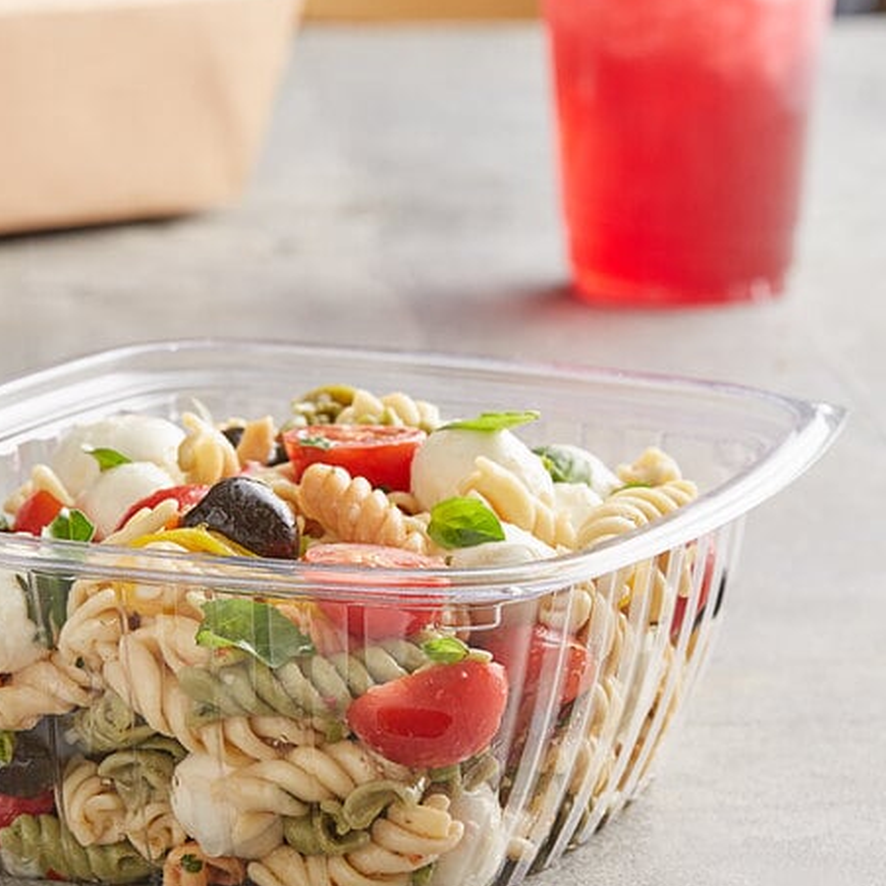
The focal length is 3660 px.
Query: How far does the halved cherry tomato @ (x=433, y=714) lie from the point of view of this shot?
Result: 62.4 centimeters.
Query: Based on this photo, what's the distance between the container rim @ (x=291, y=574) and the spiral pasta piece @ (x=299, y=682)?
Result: 2.1 centimeters.
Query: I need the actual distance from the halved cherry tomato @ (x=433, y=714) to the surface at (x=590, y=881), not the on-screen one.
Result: 6.8 centimeters.
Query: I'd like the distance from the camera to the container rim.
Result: 61.9 centimeters.
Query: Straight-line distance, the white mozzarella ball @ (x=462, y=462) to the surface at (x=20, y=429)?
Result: 10.7 centimeters.
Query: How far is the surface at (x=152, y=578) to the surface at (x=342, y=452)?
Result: 8.0 centimeters.
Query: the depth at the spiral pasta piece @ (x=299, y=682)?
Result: 62.8 centimeters.
